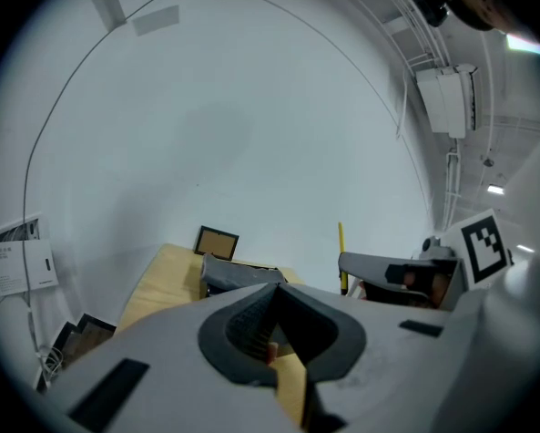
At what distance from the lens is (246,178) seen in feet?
1.68

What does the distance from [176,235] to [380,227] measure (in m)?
1.42

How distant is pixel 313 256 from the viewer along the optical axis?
29.17 inches

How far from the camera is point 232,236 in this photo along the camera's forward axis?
1.749ft

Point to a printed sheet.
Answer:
(14, 262)

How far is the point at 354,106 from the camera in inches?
24.78

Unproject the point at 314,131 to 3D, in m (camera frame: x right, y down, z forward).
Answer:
(0.211, -0.405, 0.572)

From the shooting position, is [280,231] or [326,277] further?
[326,277]

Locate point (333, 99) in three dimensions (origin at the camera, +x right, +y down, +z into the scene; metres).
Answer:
(0.345, -0.639, 0.568)

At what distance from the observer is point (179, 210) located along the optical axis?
44.8 cm

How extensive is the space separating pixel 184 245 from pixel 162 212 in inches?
5.81

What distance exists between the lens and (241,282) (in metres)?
0.31

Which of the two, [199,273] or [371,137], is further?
[371,137]

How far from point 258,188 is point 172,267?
0.41 m

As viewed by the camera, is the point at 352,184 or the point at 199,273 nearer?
the point at 199,273

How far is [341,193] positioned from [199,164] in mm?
709

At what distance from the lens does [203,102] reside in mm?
384

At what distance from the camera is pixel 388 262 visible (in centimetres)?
10.8
